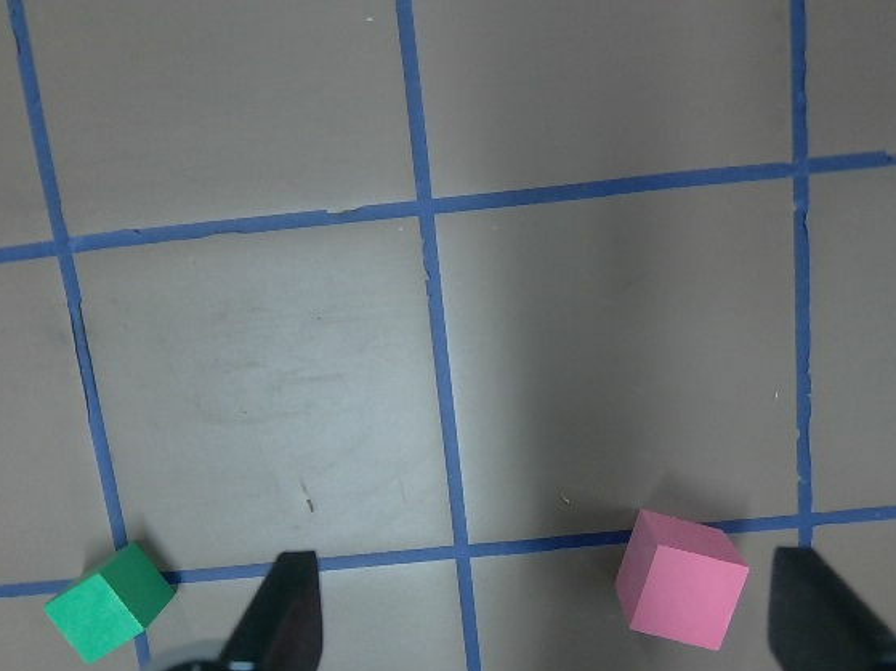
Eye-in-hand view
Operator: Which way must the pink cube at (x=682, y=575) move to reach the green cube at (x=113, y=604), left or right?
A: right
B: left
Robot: B
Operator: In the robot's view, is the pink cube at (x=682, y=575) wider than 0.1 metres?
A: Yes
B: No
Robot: B
